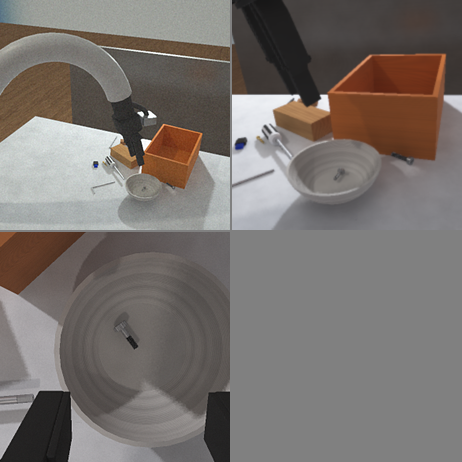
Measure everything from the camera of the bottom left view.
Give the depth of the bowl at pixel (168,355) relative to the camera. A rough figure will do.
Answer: 221 millimetres
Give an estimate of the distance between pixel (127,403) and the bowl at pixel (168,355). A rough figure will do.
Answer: 41 millimetres
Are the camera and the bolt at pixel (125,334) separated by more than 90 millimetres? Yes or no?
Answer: yes
